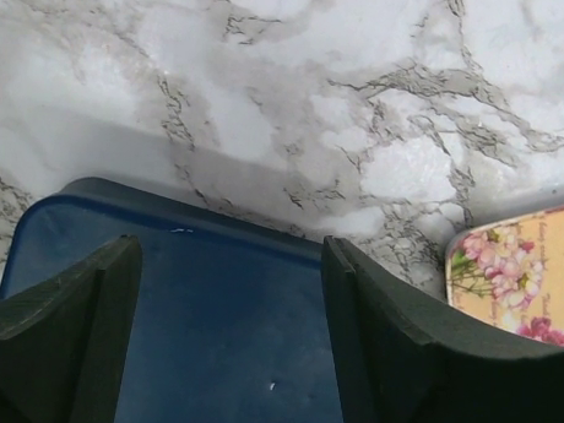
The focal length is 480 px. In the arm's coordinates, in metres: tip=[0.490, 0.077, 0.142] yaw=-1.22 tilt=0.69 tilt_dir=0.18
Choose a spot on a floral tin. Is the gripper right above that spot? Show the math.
Floral tin: at (551, 276)
Spot straight below the gripper: (209, 179)
Offset right in the picture ≈ 0.215 m
Offset up in the picture ≈ -0.067 m
Picture right, in the arm's axes = (cos(yaw), sin(yaw)) = (cos(-1.22), sin(-1.22)) = (0.344, -0.939)
Picture up, in the arm's axes = (-sin(yaw), cos(yaw)) = (0.939, 0.344)
Move = offset right · picture right + offset up · picture up = 0.215 · (0.344, -0.939) + (-0.067) · (0.939, 0.344) = (0.011, -0.225) m
Goal = tip + move = (0.490, 0.077) + (0.011, -0.225) = (0.501, -0.148) m
Distance to move = √(0.011² + (-0.225)²) = 0.225 m
Lined up (within 0.02 m)? 0.225 ≥ 0.02, so no
